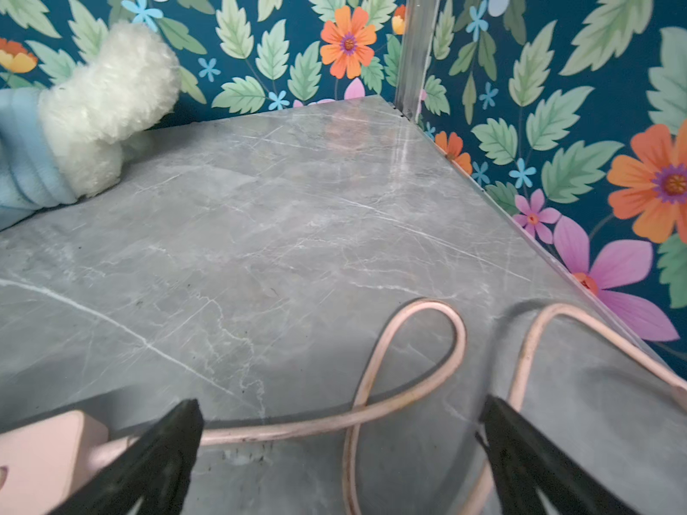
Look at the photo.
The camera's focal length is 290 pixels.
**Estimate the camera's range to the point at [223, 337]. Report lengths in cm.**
The point at [223, 337] sits about 20.2cm away.

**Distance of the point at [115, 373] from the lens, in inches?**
The point at [115, 373] sits about 7.3in away.

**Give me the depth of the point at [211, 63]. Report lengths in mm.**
372mm, roughly.

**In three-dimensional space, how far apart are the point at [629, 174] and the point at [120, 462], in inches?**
Around 13.7in.

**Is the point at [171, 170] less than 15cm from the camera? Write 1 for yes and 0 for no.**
0

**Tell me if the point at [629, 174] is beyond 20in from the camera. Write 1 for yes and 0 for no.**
0

